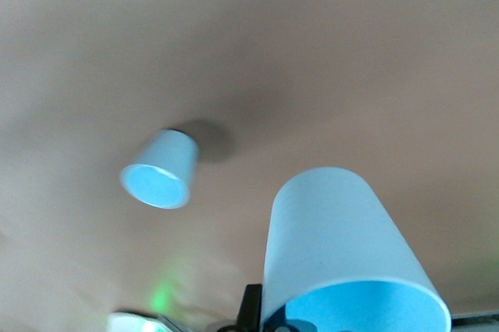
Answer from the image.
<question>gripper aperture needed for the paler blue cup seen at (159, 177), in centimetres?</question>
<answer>roughly 9.9 centimetres</answer>
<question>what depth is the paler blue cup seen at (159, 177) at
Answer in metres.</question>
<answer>It's about 0.435 metres away.</answer>
